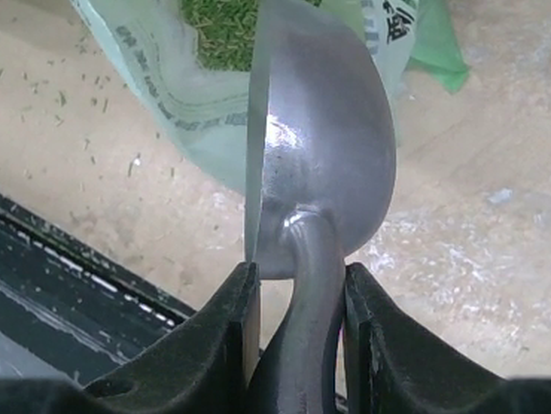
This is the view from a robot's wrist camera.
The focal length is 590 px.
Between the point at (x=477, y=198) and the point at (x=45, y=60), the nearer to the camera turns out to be the point at (x=477, y=198).
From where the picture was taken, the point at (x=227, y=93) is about 0.318 meters away.
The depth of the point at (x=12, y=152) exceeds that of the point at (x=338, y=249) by 0.419 meters.
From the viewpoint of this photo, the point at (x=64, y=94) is 0.525 meters away.
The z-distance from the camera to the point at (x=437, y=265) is 0.433 meters.
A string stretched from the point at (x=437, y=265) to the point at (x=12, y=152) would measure 0.400 meters.
